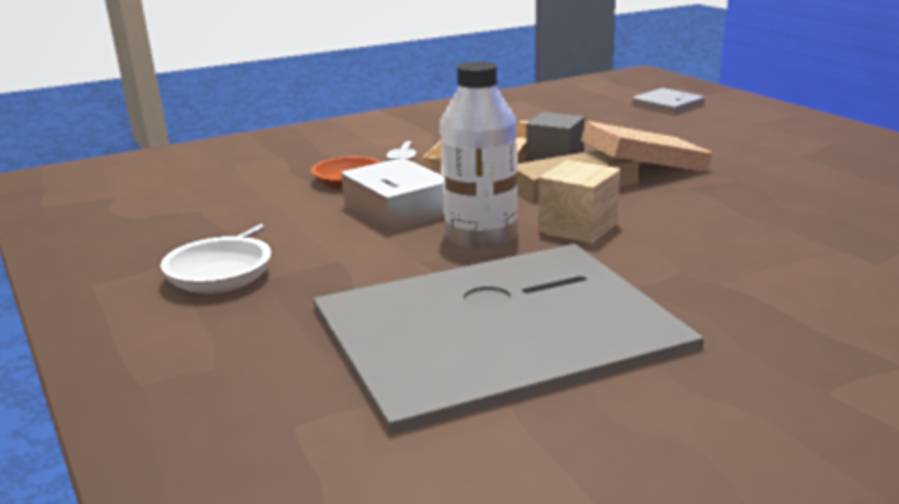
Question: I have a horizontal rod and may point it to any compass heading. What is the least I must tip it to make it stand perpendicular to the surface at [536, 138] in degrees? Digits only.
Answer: 0

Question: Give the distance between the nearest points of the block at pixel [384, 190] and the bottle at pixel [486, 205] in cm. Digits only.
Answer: 2

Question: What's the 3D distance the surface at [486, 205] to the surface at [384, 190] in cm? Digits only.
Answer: 10

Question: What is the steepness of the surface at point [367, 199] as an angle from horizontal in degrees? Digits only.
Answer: 89

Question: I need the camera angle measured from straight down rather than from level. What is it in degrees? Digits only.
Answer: 66

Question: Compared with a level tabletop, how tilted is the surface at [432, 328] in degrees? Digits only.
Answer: 0

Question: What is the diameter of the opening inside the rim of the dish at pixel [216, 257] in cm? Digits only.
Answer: 7

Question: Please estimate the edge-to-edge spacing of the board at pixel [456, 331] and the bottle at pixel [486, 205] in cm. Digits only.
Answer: 4

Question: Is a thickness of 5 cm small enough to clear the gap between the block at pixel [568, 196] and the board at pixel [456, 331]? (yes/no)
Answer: no

